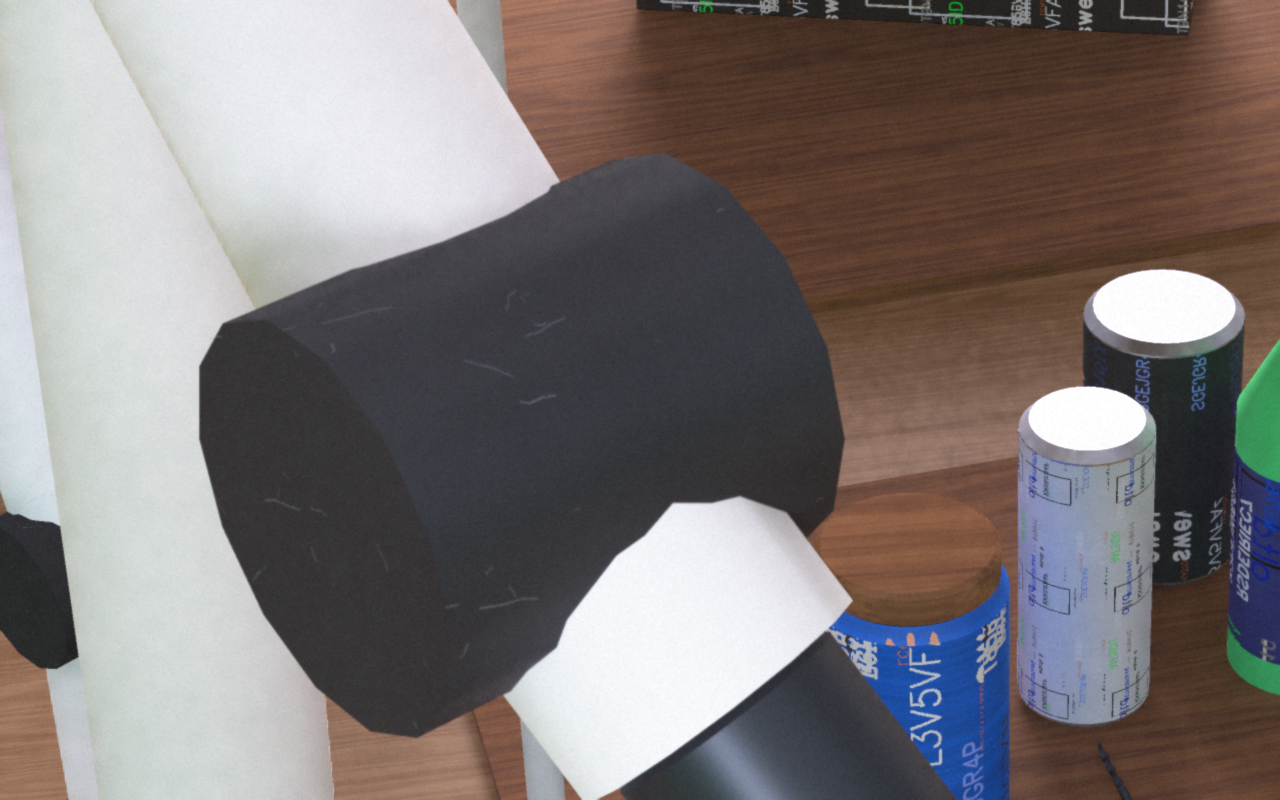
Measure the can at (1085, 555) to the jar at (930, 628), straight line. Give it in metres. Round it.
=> 0.1 m
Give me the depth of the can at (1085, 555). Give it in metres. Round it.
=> 1.4 m
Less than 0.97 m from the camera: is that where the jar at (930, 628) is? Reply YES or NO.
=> NO
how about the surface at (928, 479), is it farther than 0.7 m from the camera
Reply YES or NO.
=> YES
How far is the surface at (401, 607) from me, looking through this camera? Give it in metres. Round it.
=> 0.7 m
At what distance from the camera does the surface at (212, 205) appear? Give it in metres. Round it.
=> 0.8 m
